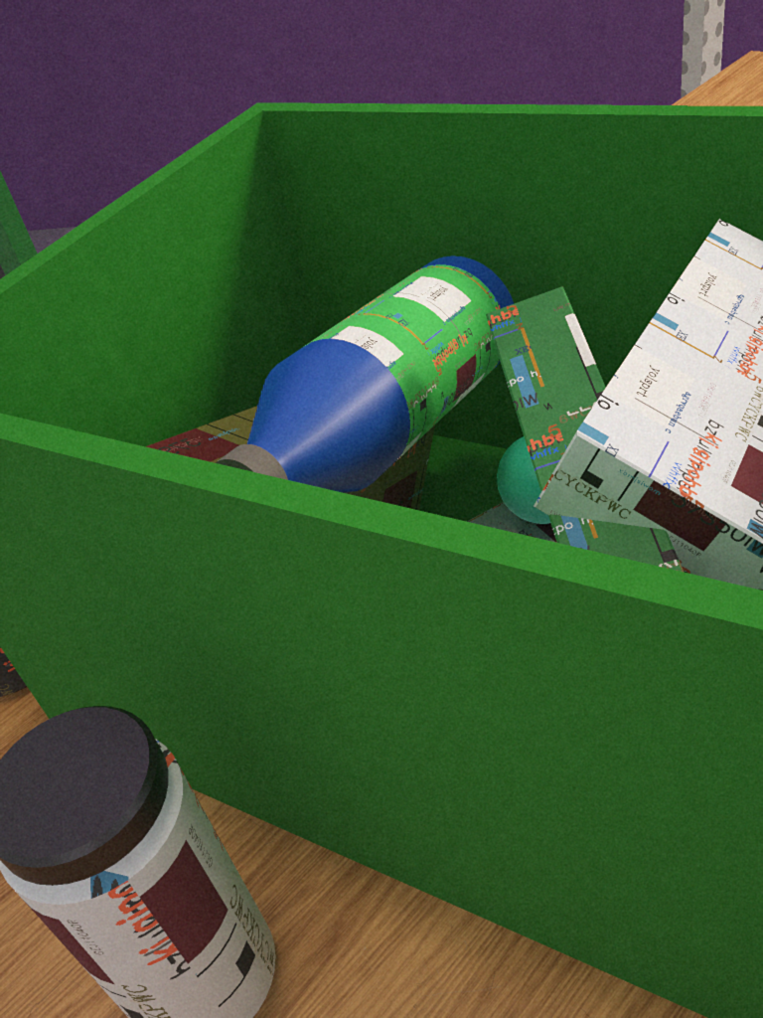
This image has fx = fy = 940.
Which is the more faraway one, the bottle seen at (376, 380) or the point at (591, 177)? My answer is the point at (591, 177).
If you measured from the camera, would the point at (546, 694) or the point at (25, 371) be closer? It looks like the point at (546, 694) is nearer.
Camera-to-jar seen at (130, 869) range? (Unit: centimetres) It's roughly 28.8 centimetres from the lens.
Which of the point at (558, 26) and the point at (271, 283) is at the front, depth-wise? The point at (271, 283) sits closer.
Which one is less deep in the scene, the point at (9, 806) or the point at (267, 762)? The point at (9, 806), I think.
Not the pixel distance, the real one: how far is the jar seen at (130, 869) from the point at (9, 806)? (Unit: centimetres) Just about 4.3 centimetres.
